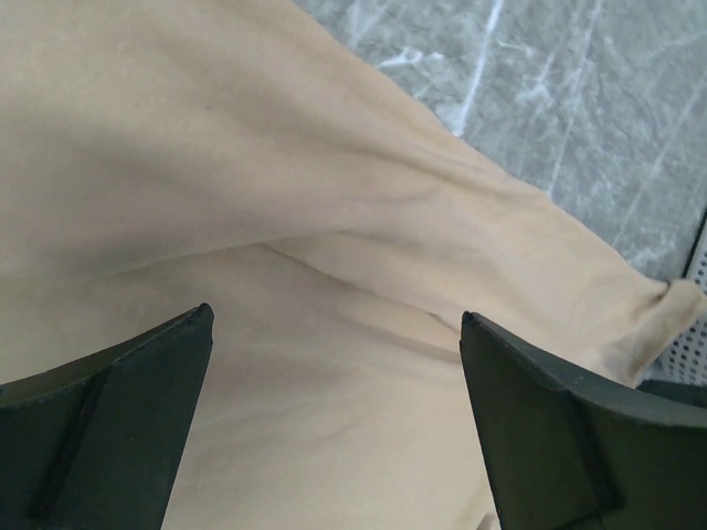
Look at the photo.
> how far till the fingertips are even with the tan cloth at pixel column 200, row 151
2.3 in.
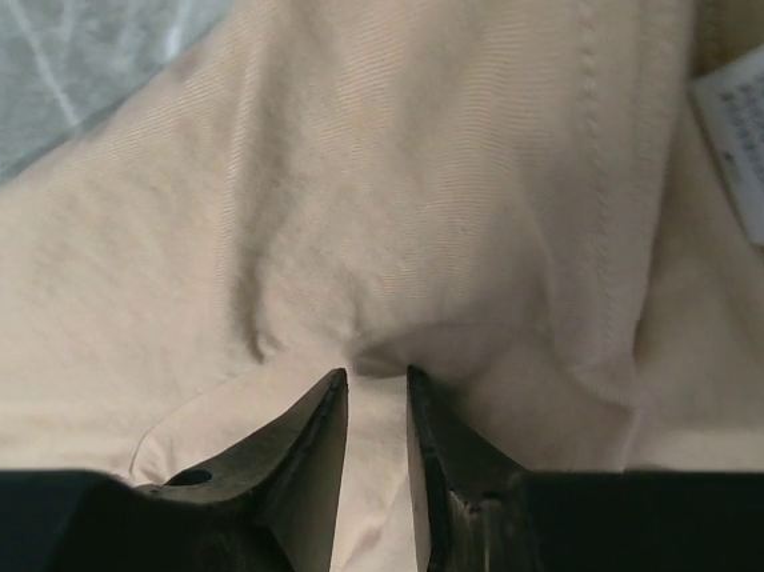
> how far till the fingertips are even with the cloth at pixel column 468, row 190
0.4 in.
